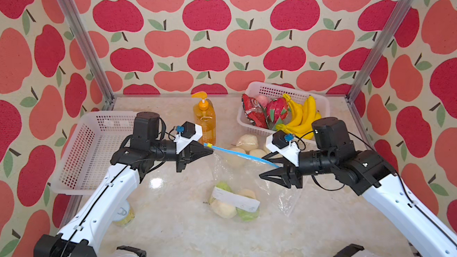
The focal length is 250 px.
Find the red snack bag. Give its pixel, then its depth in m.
(252, 109), 1.016 m
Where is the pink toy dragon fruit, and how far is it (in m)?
(278, 112), 1.066 m
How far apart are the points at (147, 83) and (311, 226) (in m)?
0.916
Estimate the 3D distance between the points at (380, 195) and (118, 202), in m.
0.495
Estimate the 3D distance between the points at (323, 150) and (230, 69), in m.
0.689
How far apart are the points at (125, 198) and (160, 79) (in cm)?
76.5
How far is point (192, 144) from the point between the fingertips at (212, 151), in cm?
6.8
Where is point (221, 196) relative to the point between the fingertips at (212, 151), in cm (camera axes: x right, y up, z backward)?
2.5, -13.2, -2.1
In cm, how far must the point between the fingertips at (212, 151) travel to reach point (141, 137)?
20.4
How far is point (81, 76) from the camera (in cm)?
103.3
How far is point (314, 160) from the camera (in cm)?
58.5
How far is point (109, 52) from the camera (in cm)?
108.8
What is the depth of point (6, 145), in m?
0.658
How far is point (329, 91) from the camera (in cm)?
125.3
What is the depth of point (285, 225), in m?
0.848
